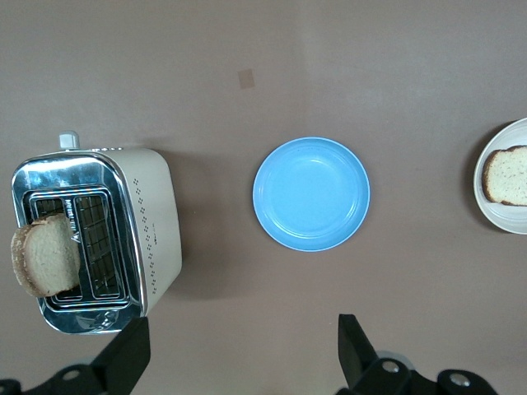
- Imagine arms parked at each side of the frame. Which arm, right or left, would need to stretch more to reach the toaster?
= right
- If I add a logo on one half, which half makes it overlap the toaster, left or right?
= left
